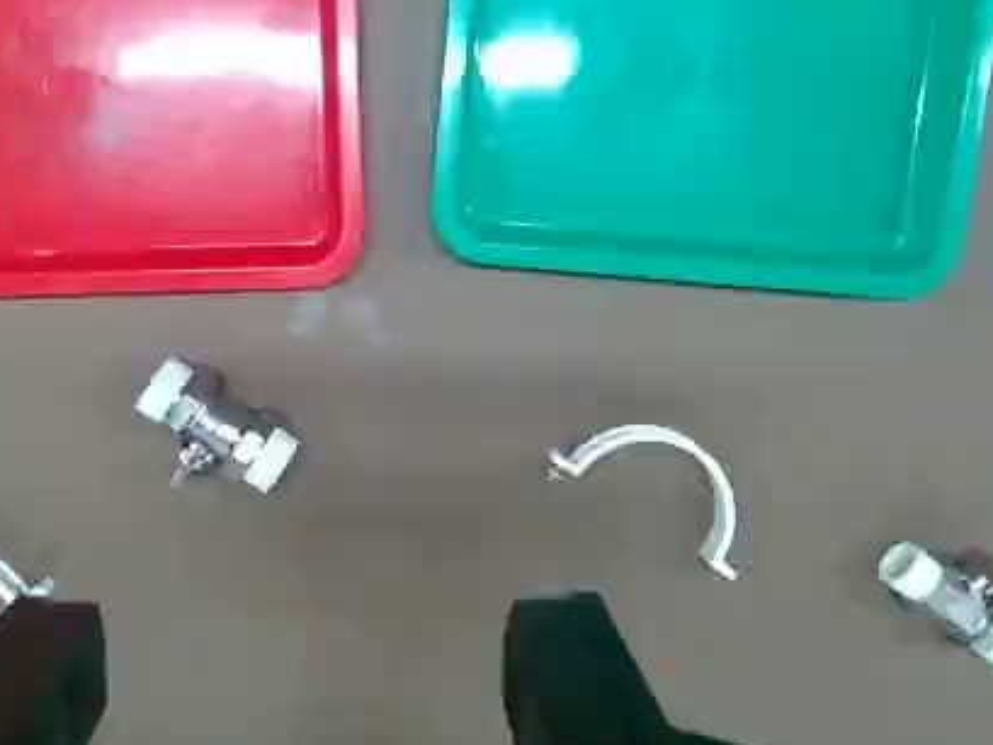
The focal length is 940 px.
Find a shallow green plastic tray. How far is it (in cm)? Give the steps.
Location: (722, 42)
Endpoints: (447, 38), (989, 81)
Apparent size = √((989 - 447)² + (81 - 38)²) = 544 px
Real size ≈ 32.9 cm
Depth = focal length × real size / apparent size = 940 × 32.9 / 544 = 56.8 cm
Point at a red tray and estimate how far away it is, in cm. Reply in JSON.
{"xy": [91, 54], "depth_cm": 59.8}
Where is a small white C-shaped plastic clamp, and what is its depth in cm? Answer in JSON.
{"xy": [566, 467], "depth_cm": 61.9}
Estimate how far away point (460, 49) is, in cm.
57.0
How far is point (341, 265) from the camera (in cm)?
58.7
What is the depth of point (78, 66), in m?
0.599
